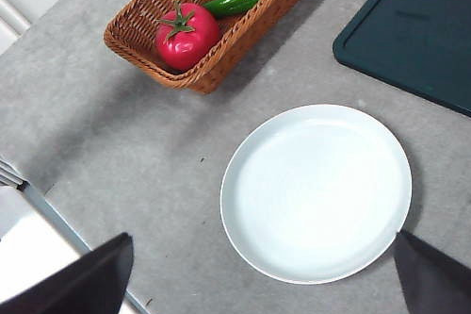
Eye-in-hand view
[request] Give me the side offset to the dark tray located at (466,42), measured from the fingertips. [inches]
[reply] 8.3in right.
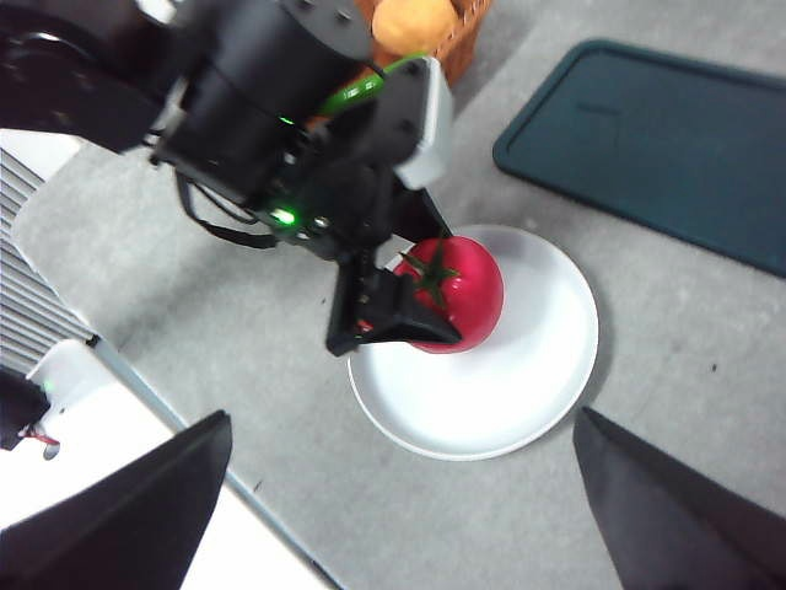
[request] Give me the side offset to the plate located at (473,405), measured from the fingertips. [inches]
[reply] 1.9in right.
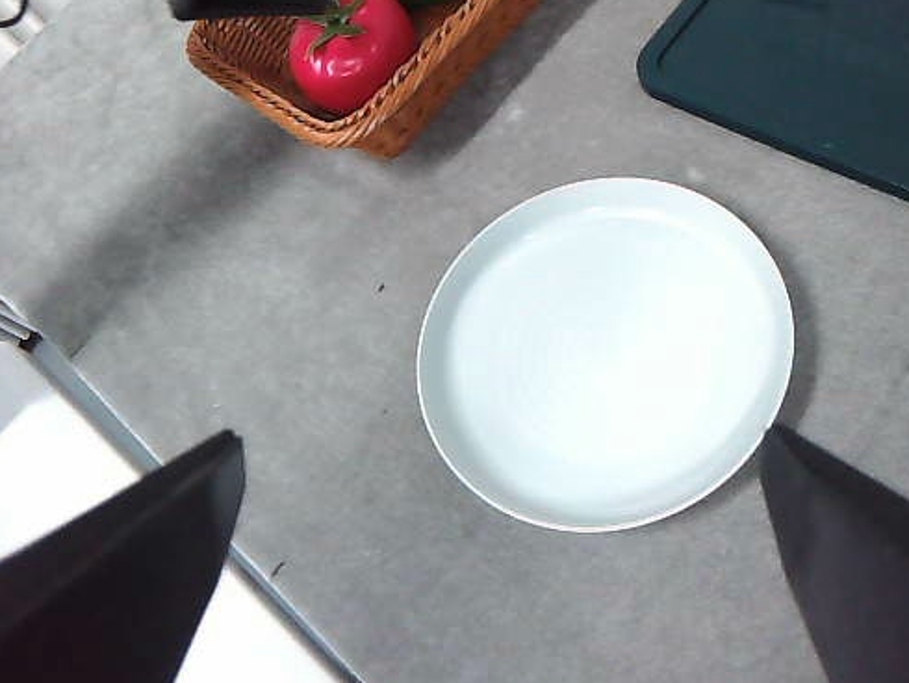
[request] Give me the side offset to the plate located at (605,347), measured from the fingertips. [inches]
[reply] 2.0in right.
